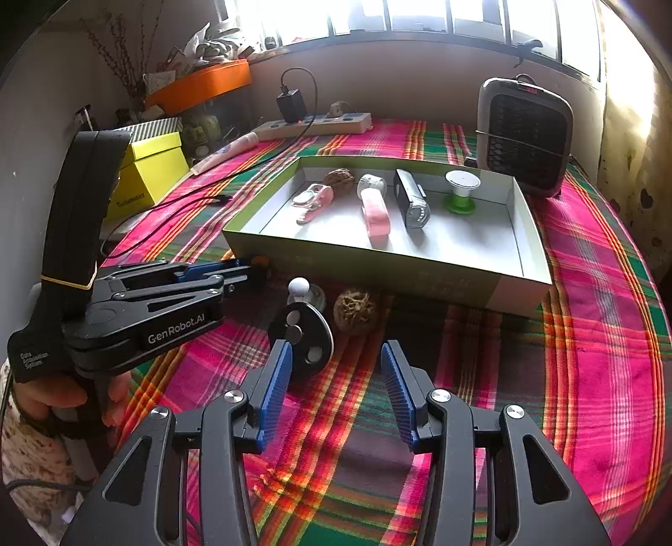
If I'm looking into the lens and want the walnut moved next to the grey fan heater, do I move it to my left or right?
left
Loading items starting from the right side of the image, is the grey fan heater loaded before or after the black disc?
before
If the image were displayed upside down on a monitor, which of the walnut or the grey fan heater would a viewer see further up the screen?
the walnut
